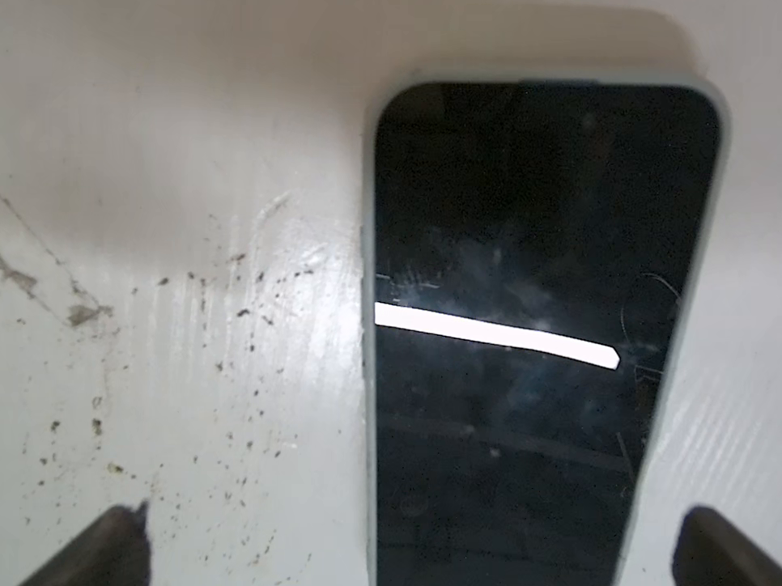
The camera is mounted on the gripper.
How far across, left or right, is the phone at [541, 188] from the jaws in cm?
2.7 centimetres to the right
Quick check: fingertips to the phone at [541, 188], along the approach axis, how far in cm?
around 4.5 centimetres
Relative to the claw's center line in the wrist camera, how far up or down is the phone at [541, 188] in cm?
4.3 centimetres up
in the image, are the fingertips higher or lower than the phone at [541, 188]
lower
